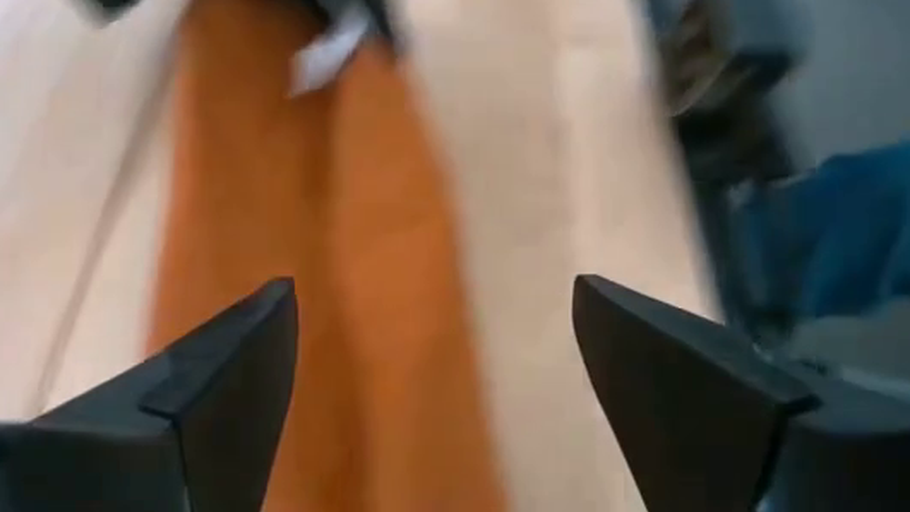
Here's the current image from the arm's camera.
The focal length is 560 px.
The depth of the cloth at (311, 202) is 8.7 inches.
In the left-right direction, the cloth at (311, 202) is displaced from the claw by 1.5 inches left.
